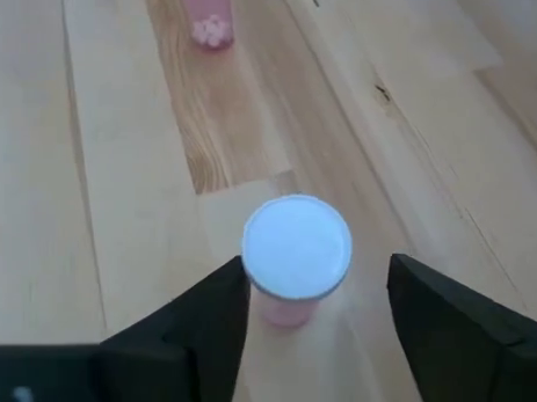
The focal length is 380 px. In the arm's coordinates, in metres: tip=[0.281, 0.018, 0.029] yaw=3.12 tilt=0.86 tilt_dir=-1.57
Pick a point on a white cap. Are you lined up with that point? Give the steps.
White cap: at (297, 241)
Spot straight below the gripper: (321, 271)
Error right in the image ≈ -0.007 m
Error up in the image ≈ 0.001 m
Image right, in the arm's axes = (cos(yaw), sin(yaw)) = (cos(3.12), sin(3.12)) = (-1.000, 0.022)
Image up, in the arm's axes = (-sin(yaw), cos(yaw)) = (-0.022, -1.000)
Move = error right × image right + error up × image up = -0.007 × (-1.000, 0.022) + 0.001 × (-0.022, -1.000) = (0.007, -0.001) m
New position = tip + move = (0.281, 0.018) + (0.007, -0.001) = (0.288, 0.017) m
Distance to move = √(0.007² + (-0.001)²) = 0.007 m
Lined up (within 0.02 m)? 0.007 < 0.02, so yes
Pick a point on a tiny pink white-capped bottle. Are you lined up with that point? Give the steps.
Tiny pink white-capped bottle: at (212, 27)
Spot straight below the gripper: (321, 271)
Error right in the image ≈ -0.050 m
Error up in the image ≈ 0.143 m
Image right, in the arm's axes = (cos(yaw), sin(yaw)) = (cos(3.12), sin(3.12)) = (-1.000, 0.022)
Image up, in the arm's axes = (-sin(yaw), cos(yaw)) = (-0.022, -1.000)
Move = error right × image right + error up × image up = -0.050 × (-1.000, 0.022) + 0.143 × (-0.022, -1.000) = (0.047, -0.144) m
New position = tip + move = (0.281, 0.018) + (0.047, -0.144) = (0.328, -0.126) m
Distance to move = √(0.047² + (-0.144)²) = 0.151 m
Lined up (within 0.02 m)? 0.151 ≥ 0.02, so no
